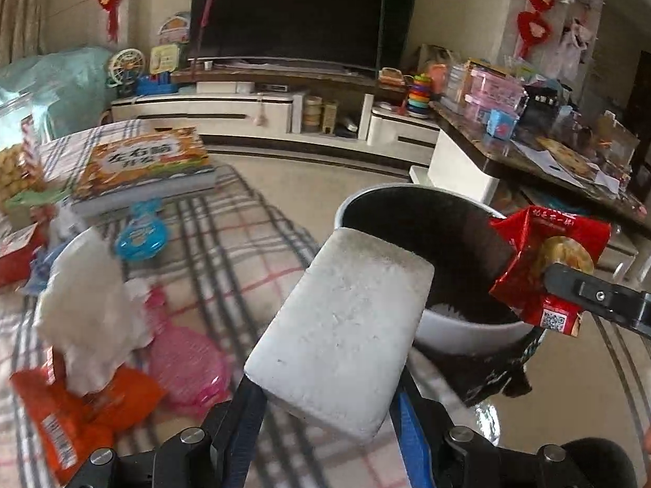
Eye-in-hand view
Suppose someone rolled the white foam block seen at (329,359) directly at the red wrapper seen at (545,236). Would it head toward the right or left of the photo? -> right
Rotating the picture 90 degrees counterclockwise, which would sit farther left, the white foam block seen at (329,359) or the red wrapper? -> the red wrapper
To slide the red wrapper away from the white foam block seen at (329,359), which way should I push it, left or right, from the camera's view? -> right
